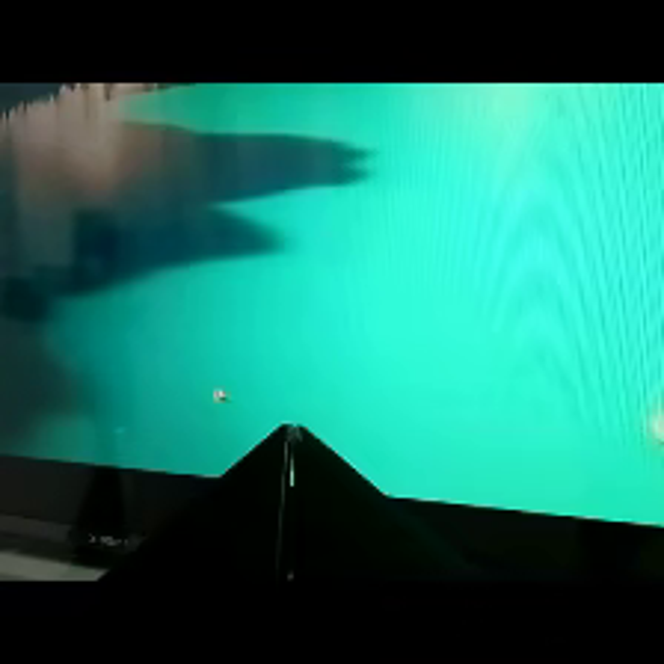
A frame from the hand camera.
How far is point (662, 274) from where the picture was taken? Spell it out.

thirty-one centimetres

